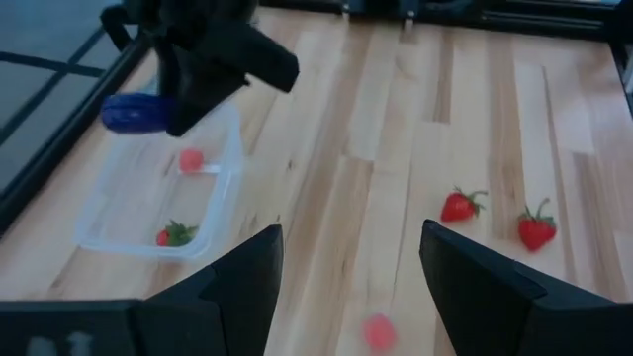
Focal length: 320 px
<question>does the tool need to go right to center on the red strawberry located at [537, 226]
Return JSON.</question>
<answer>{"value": true}</answer>
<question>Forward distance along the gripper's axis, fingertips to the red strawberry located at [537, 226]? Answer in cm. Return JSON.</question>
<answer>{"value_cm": 19.0}</answer>
